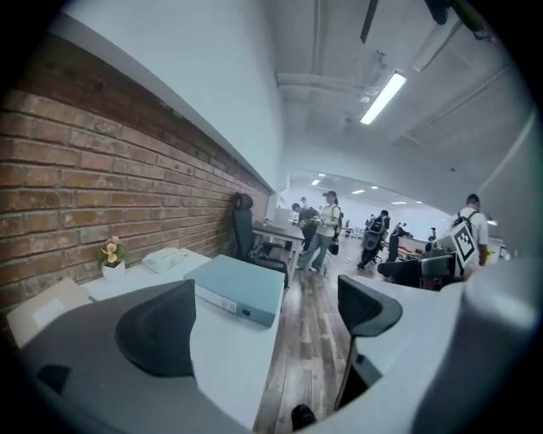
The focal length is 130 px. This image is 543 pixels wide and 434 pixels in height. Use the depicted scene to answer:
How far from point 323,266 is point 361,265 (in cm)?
115.4

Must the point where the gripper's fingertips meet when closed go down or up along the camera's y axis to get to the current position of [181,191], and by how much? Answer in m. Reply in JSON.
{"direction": "up", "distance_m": 0.189}

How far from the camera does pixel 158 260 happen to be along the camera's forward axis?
0.411 metres

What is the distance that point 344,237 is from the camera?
4515mm

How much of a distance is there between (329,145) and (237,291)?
10.888ft

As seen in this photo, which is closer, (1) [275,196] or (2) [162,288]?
(2) [162,288]

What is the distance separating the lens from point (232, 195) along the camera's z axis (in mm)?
1196

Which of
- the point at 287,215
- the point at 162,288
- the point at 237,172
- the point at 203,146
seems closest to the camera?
the point at 162,288

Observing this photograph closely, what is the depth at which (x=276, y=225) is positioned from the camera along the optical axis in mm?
2066

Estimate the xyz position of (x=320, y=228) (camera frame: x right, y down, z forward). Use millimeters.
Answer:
(950, 197, 2177)

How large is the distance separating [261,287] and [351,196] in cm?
469.1

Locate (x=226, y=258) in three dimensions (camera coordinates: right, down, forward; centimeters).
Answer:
(-18.7, 19.1, 55.6)

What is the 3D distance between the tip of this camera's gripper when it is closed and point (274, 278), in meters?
0.408

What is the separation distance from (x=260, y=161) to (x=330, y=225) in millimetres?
1579

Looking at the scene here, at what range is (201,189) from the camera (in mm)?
754

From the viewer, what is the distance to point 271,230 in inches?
67.19

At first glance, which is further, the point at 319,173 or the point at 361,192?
the point at 361,192

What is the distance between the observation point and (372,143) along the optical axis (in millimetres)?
2305

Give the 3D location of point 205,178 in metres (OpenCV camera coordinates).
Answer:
(-0.399, -0.255, 0.771)

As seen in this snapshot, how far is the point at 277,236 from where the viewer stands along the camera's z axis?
1.663 meters

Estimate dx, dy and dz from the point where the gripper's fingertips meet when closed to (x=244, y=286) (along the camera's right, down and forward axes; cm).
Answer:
(-8.2, 17.6, 28.3)

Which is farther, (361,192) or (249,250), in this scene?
(361,192)

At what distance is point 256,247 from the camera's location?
1379 millimetres

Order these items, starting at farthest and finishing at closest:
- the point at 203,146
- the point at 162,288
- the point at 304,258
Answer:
the point at 304,258
the point at 203,146
the point at 162,288

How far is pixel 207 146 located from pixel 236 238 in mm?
731

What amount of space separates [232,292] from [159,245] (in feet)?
1.479

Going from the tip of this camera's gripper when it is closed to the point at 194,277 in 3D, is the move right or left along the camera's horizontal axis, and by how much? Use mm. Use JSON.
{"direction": "left", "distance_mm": 250}
